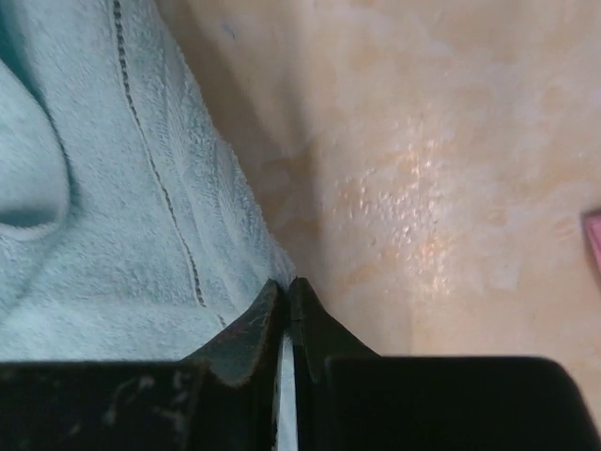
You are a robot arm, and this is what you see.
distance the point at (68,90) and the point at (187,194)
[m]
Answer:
About 0.063 metres, straight-line.
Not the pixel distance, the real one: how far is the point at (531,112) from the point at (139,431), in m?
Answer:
approx 0.173 metres
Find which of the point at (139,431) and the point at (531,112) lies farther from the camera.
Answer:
Probably the point at (531,112).
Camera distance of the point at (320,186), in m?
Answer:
Somewhere near 0.171 metres.
